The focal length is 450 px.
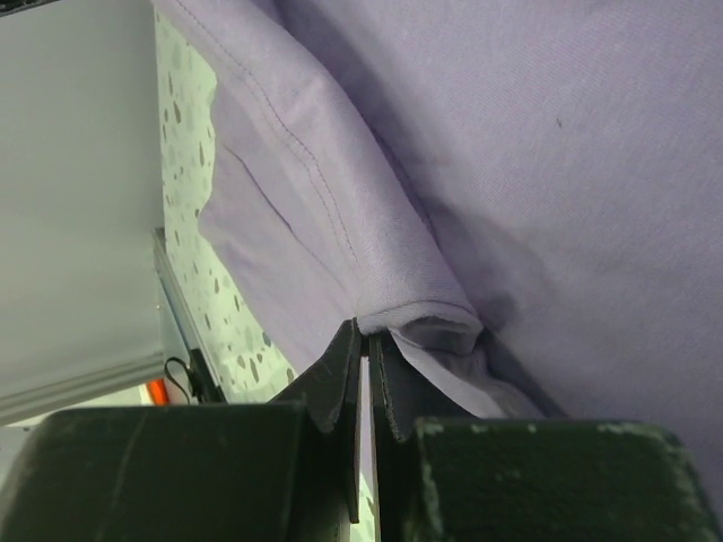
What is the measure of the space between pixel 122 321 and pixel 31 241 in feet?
0.688

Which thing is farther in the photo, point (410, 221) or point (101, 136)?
point (101, 136)

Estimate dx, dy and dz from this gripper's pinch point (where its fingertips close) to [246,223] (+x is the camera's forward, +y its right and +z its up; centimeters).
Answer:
(12.7, -7.5, 5.2)

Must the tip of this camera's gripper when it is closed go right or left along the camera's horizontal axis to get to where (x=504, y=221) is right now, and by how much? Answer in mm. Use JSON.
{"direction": "right", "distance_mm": 40}

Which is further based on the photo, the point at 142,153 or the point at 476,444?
the point at 142,153

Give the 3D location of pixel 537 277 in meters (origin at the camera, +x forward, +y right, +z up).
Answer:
(0.122, 0.046, 0.000)

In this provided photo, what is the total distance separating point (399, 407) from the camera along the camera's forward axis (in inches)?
3.12

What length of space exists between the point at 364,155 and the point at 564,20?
0.198 ft

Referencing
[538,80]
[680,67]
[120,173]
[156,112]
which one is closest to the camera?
[680,67]

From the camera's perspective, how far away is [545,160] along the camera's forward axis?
0.369ft

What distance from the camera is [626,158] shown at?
96mm

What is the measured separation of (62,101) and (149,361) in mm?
481

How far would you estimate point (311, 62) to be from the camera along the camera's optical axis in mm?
147

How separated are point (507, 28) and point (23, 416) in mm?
837

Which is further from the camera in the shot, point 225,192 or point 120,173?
point 120,173

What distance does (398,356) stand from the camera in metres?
0.110

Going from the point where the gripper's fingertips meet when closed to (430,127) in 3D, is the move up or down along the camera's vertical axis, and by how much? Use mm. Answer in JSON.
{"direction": "up", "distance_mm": 67}

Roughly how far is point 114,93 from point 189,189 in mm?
144

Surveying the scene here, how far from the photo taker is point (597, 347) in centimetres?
11.1

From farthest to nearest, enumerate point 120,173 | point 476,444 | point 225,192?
point 120,173, point 225,192, point 476,444

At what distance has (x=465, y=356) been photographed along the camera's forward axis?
0.135 meters

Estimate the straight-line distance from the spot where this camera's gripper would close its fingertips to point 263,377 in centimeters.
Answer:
22.7

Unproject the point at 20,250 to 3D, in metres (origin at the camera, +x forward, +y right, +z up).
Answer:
(0.531, -0.423, 0.034)

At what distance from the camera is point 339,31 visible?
171 mm

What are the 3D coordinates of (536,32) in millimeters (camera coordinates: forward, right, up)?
(107, 40, 60)

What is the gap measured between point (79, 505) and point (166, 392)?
35.94 inches

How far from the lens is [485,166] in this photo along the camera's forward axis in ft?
0.422
